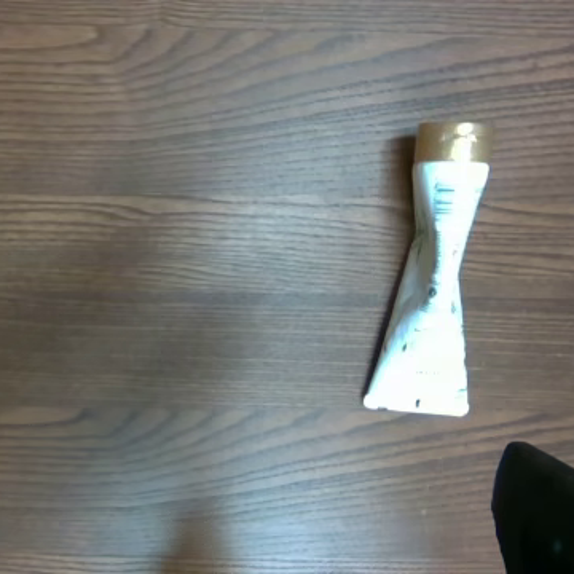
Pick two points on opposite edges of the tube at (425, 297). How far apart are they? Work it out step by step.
Actual size ≈ 20.5 cm
Edges: (415, 412), (441, 123)
Size in the image = √((441 - 415)² + (412 - 123)²) = 290 px
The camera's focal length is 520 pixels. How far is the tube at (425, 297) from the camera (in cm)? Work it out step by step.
Depth = focal length × actual size / size in the image = 520 × 20.5 / 290 = 36.8 cm
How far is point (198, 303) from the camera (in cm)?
39.5
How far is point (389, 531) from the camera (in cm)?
41.0
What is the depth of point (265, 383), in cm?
40.0
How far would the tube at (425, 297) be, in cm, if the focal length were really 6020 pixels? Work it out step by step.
Depth = focal length × actual size / size in the image = 6020 × 20.5 / 290 = 425.6 cm
